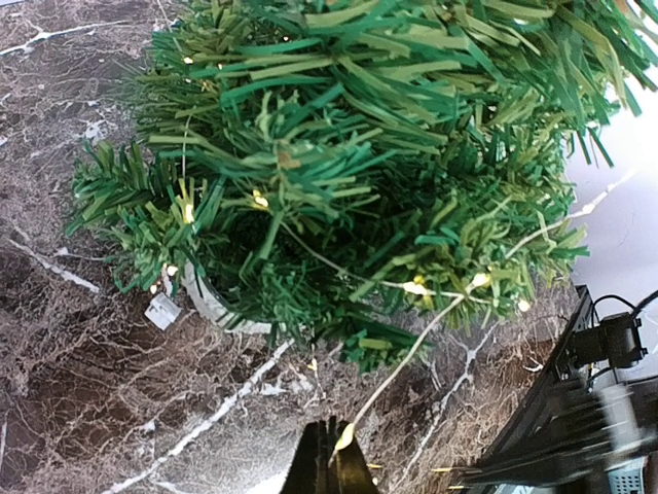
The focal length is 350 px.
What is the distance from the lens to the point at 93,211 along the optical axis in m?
0.102

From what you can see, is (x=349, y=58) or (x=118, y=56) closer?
(x=349, y=58)

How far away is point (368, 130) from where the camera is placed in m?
0.073

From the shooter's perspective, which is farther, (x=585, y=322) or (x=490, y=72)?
(x=585, y=322)

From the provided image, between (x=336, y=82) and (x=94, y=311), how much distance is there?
233 mm

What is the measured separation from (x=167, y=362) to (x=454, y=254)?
0.711 ft

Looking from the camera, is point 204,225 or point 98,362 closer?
point 204,225

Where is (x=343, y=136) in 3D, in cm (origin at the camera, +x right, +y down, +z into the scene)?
(0.5, -2.3, 7.1)

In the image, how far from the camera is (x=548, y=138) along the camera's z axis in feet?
0.277

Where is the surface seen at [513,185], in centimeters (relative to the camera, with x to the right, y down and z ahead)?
(5.3, -1.7, 8.5)

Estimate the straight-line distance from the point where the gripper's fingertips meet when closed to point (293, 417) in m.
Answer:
0.180

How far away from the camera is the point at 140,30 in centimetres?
31.2

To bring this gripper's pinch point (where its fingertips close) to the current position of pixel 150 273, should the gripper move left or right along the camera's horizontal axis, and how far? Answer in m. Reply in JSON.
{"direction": "left", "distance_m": 0.053}

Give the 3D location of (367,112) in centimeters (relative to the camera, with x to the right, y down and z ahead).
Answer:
(1.0, -2.8, 6.8)

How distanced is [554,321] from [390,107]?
1.972 ft

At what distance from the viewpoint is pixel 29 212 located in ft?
0.672

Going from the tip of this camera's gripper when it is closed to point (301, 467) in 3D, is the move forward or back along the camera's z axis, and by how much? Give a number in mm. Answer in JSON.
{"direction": "back", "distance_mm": 26}

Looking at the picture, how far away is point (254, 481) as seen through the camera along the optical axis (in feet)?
0.718

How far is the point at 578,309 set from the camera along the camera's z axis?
0.574 m

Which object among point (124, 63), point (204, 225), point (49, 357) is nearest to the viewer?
point (204, 225)

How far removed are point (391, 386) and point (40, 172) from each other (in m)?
0.358

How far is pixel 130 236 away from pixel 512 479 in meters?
0.259

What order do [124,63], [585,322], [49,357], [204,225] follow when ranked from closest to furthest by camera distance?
[204,225] < [49,357] < [124,63] < [585,322]

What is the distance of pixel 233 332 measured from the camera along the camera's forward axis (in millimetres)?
257

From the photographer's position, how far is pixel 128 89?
0.925 feet

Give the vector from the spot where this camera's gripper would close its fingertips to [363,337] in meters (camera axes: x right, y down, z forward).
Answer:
(0.010, -0.028, 0.011)

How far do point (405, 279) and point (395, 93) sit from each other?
4.5 centimetres
